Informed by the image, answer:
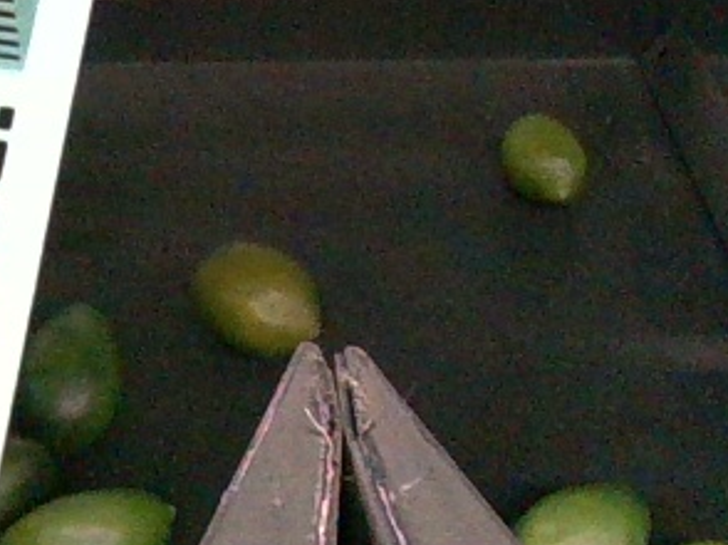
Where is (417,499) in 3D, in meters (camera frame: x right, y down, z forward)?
(0.004, 0.017, 0.079)

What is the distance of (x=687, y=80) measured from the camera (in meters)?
0.850

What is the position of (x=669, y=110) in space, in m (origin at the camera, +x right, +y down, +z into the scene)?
(0.256, -0.139, 0.855)

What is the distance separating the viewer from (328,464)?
8.3cm

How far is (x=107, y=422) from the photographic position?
22.33 inches

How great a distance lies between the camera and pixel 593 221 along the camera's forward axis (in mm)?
753

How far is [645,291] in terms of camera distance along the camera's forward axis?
0.704m

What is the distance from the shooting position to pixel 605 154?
813mm

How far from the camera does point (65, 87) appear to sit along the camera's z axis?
1.035 feet

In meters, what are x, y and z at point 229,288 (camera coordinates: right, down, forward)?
(-0.085, 0.009, 0.615)

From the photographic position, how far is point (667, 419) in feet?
2.026

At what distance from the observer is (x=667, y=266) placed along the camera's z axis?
72.2 cm

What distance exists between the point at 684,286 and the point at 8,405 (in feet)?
1.713
